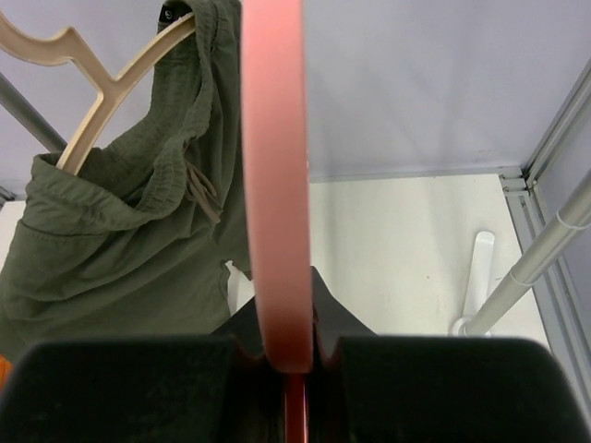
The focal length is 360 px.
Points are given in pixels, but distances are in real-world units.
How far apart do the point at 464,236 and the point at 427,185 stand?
5.07 inches

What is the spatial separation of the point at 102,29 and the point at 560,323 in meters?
0.81

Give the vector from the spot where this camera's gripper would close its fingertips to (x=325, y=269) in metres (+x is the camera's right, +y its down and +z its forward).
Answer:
(0.049, 0.059, 0.500)

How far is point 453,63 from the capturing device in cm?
52.3

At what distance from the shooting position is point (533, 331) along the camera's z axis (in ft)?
1.81

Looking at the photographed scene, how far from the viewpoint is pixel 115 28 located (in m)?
0.49

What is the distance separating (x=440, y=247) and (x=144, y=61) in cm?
53.8

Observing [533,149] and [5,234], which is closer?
[533,149]

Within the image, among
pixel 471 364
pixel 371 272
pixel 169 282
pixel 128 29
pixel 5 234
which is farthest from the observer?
pixel 5 234

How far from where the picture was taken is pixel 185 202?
358 mm

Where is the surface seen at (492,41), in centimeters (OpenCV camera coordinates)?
(26.6, -25.4, 49.1)

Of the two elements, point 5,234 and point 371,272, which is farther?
point 5,234

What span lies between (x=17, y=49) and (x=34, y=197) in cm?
9.7

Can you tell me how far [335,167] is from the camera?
2.437ft

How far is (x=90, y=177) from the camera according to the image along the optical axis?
1.037 ft

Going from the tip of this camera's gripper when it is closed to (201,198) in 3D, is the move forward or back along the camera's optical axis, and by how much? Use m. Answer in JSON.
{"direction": "forward", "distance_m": 0.202}

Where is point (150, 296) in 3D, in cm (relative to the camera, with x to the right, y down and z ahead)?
(-15.9, 7.6, 38.3)

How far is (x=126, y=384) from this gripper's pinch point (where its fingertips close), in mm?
117

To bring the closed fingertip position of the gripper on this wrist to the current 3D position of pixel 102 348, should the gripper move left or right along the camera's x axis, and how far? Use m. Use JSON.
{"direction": "left", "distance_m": 0.017}

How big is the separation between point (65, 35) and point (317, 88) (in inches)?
15.19

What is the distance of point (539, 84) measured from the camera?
550 millimetres

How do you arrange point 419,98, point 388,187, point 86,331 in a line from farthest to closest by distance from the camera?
1. point 388,187
2. point 419,98
3. point 86,331

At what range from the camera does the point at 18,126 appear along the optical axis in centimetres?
67.0

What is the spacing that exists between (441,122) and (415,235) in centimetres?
20.4

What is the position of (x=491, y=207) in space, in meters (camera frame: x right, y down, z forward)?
(0.358, -0.034, 0.668)

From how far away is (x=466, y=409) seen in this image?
0.03m

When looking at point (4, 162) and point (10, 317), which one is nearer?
point (10, 317)
